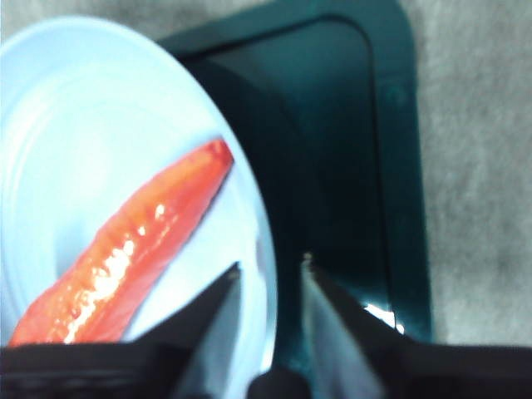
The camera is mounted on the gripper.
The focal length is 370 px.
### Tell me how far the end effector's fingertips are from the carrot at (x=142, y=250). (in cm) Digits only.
6

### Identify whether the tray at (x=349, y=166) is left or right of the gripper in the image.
right

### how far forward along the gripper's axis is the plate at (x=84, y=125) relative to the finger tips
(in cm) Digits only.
8

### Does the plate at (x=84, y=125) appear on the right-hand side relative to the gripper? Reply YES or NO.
NO

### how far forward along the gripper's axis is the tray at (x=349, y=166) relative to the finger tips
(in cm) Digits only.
2

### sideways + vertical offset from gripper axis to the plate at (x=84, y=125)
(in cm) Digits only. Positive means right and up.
[-9, 4]

